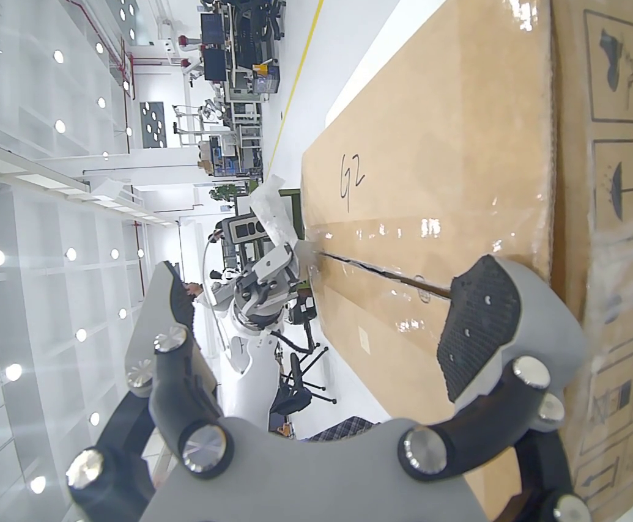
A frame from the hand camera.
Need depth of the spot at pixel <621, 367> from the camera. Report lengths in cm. Approximately 9.3 centimetres.
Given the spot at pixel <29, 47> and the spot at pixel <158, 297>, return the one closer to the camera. The spot at pixel <158, 297> is closest.
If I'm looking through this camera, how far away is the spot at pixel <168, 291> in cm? It's about 10.3 centimetres away.
